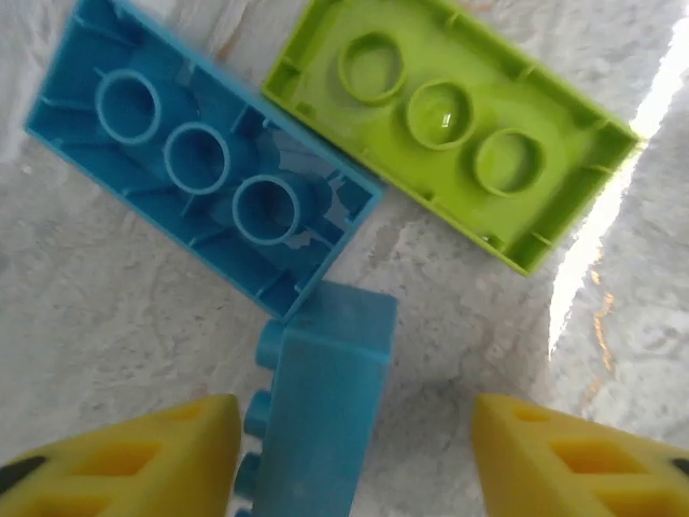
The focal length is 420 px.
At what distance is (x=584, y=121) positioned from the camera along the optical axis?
0.08 metres

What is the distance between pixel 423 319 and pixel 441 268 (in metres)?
0.01

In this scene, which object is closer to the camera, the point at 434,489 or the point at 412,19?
the point at 412,19

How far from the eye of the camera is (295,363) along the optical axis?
0.242 ft

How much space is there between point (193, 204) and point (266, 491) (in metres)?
0.06

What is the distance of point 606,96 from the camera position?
0.08 metres

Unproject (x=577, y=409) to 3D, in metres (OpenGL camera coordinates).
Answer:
(0.055, -0.036, -0.101)

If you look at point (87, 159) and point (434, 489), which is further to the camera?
point (434, 489)

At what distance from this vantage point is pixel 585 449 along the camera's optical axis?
0.228 ft

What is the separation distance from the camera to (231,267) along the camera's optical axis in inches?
3.28

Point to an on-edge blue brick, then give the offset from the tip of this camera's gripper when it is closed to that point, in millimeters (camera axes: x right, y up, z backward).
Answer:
[328, 399], offset (-5, 10, 19)

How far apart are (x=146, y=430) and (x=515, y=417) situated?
6.6 centimetres

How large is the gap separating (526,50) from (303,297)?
0.219 feet

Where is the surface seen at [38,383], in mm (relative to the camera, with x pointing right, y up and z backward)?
(-93, -37, -124)

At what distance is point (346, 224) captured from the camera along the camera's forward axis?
93mm

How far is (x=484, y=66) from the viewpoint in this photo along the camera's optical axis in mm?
81

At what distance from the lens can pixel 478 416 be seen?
92 mm

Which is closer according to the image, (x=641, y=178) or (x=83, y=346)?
(x=641, y=178)
